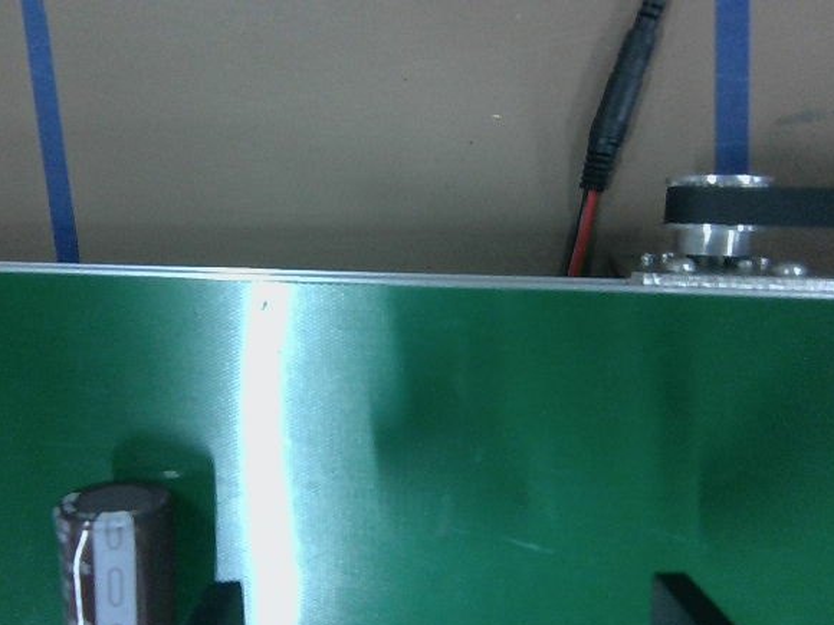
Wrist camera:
fingertip-to-capacitor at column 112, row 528 distance: 8.5 cm
